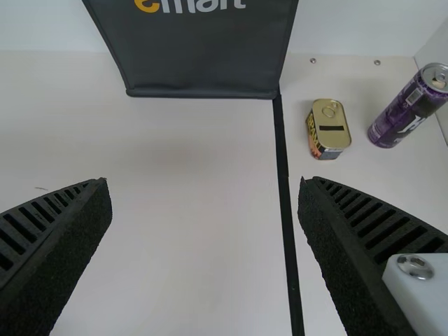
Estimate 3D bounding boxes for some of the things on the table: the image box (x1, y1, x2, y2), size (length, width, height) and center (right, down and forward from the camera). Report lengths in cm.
- rectangular gold tin can: [306, 99, 351, 160]; [10.1, 6.1, 4.9]; [17.7, -6.3, 48.3] cm

